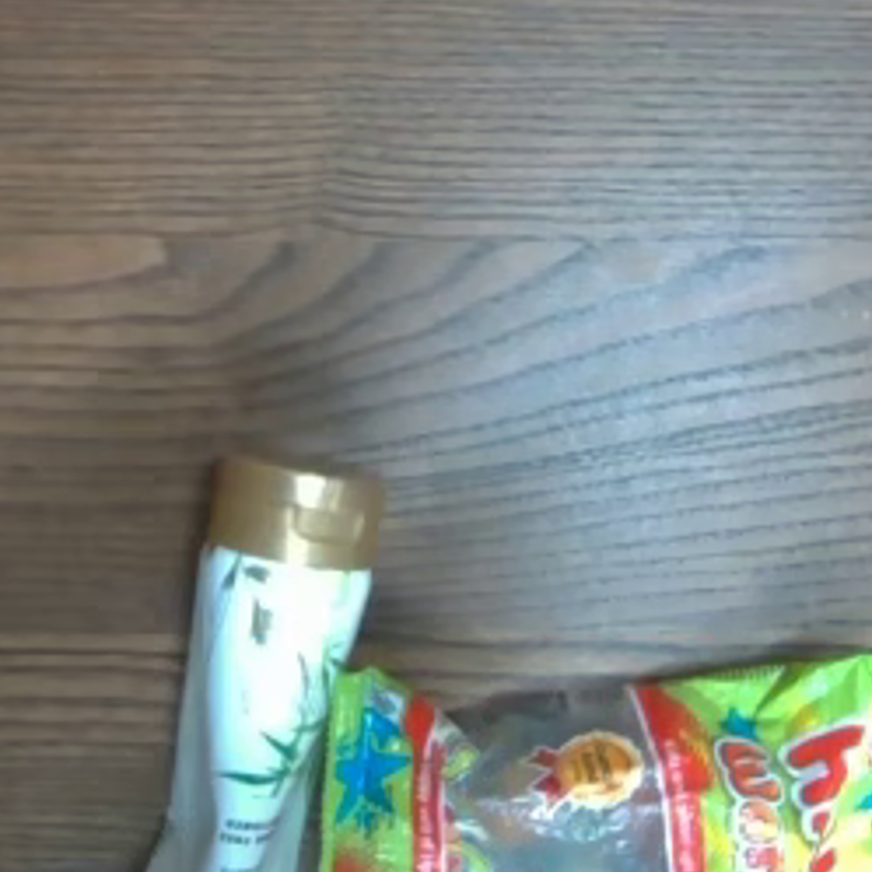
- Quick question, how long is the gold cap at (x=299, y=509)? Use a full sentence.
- The longest visible dimension of the gold cap at (x=299, y=509) is 4.5 cm.
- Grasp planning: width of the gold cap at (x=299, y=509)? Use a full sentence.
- The real-world width of the gold cap at (x=299, y=509) is close to 2.6 cm.
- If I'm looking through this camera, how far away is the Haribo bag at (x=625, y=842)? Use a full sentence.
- The camera is separated from the Haribo bag at (x=625, y=842) by 30.6 cm.
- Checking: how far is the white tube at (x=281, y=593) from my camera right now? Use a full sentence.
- The camera depth at the white tube at (x=281, y=593) is 29.9 cm.
